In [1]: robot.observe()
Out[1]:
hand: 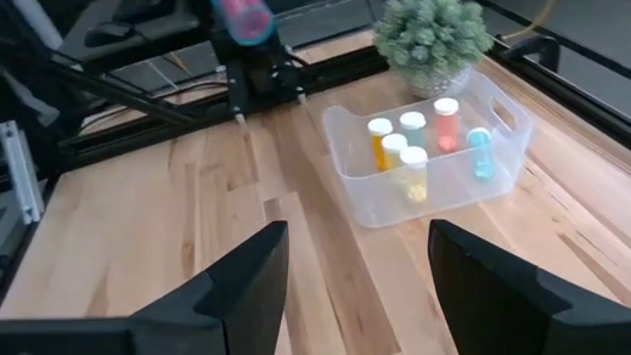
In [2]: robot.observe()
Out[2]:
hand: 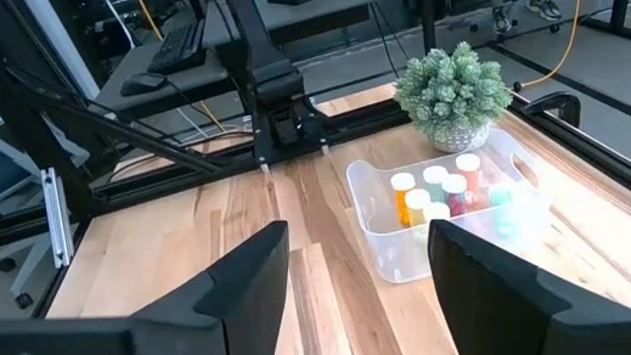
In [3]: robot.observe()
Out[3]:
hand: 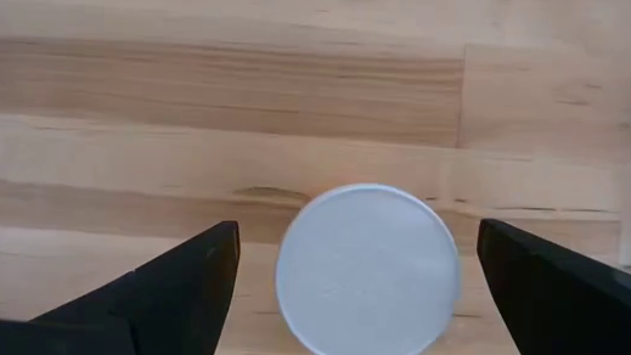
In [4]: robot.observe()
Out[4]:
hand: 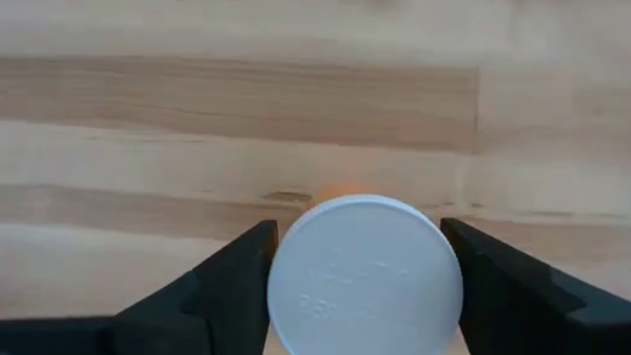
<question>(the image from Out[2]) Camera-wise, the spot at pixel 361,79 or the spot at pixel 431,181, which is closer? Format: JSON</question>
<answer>{"result": "spot at pixel 431,181"}</answer>
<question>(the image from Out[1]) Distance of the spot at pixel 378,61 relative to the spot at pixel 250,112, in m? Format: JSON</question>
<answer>{"result_m": 0.233}</answer>
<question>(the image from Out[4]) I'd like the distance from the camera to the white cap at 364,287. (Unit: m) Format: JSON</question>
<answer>{"result_m": 0.089}</answer>
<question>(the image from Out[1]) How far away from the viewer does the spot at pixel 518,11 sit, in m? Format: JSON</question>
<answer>{"result_m": 2.586}</answer>
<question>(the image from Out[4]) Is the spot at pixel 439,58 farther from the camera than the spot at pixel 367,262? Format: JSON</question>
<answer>{"result": true}</answer>
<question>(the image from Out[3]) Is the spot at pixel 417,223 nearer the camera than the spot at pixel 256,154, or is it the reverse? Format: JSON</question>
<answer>{"result": "spot at pixel 417,223"}</answer>
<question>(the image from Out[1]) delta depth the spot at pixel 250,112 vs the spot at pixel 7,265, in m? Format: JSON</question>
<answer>{"result_m": 0.144}</answer>
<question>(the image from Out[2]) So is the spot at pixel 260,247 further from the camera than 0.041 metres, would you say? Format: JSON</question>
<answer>{"result": true}</answer>
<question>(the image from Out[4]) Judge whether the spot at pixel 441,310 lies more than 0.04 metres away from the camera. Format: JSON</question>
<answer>{"result": true}</answer>
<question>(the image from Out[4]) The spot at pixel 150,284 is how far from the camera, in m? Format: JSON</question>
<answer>{"result_m": 0.173}</answer>
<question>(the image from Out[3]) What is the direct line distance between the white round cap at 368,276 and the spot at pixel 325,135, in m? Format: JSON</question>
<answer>{"result_m": 0.076}</answer>
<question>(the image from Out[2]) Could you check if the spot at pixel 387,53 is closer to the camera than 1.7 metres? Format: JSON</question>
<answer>{"result": false}</answer>
